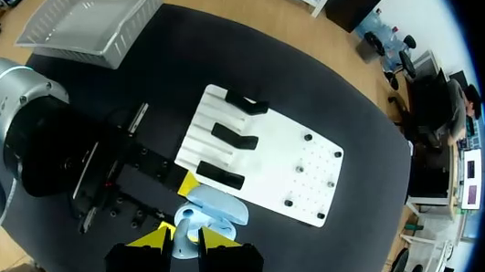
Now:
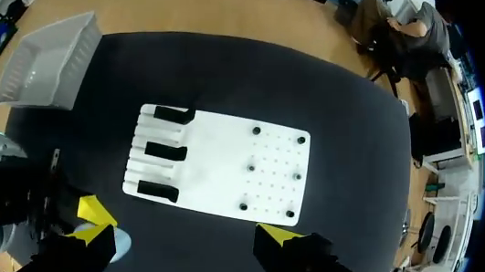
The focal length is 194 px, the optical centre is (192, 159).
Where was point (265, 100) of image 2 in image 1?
[316, 113]
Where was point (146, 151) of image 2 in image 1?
[213, 132]
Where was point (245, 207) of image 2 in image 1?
[290, 203]
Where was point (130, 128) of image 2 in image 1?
[190, 105]
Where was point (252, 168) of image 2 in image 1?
[299, 170]
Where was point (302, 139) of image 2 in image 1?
[339, 153]
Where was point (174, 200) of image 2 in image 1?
[237, 186]
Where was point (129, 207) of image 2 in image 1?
hidden
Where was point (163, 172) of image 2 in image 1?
[221, 156]
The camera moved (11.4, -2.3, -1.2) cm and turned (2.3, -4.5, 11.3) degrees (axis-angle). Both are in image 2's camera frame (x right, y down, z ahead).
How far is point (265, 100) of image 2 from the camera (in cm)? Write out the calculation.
Match in image 1: (316, 113)
Lens distortion: too large to triangulate
Depth ≈ 30.6 cm
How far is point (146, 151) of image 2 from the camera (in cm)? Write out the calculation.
Match in image 1: (213, 132)
Lens distortion: small
Without the rotation = (213, 132) rotated by (-2.3, 4.5, -11.3) degrees = (223, 135)
Shift in x = 223 - 146 = 77 px
Pixels from centre = 223 - 192 = 31 px
Depth = (focal length * move right - pixels from centre * move ahead) / shift = (194 * 11.4 - 31 * (-1.2)) / 77 = (2211.6 - (-37.2)) / 77 = 2248.8 / 77 = 29.2 cm
